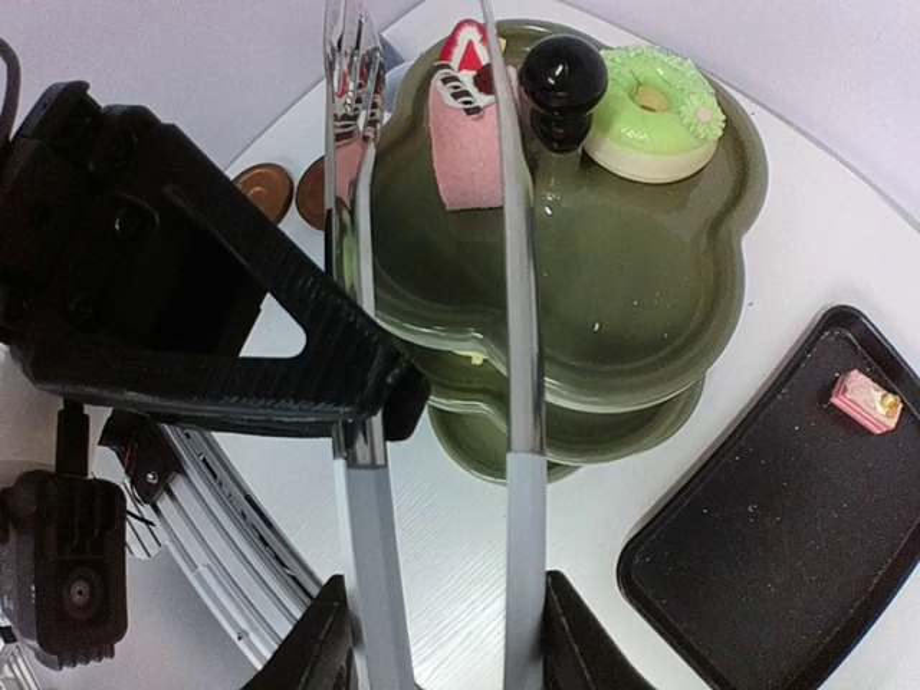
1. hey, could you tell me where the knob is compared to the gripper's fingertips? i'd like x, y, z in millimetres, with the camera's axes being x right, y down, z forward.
[36, -136, 39]
